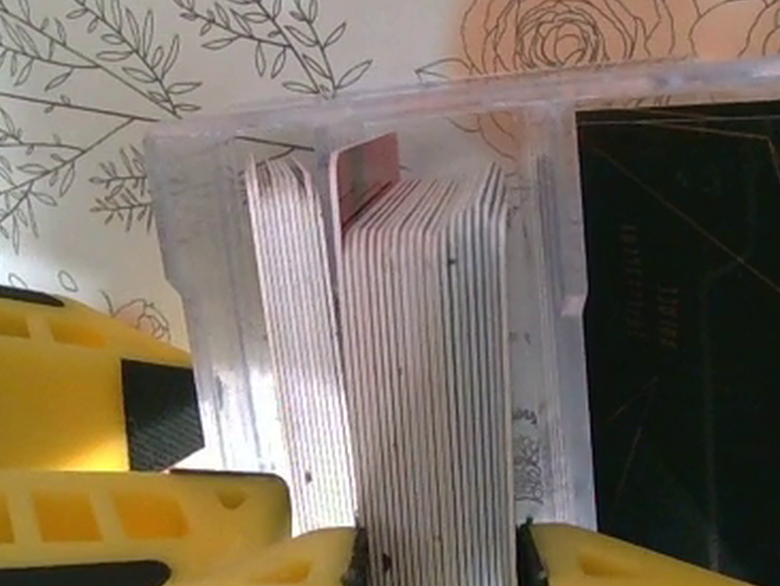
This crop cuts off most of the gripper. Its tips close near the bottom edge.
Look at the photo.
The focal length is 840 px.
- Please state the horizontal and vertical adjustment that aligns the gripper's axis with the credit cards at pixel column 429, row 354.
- Go 0.2 cm left and 2.4 cm up.
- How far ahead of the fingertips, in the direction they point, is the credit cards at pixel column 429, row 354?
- 0.6 cm from the fingertips.
